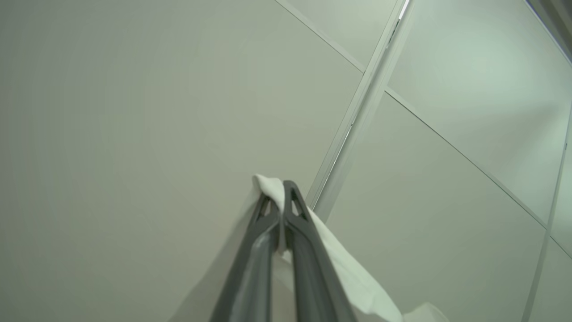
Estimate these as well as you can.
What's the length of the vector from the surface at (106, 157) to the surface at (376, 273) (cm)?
around 63.1 centimetres
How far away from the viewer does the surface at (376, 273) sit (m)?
around 0.559 metres
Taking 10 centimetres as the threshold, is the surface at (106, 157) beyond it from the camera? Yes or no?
yes
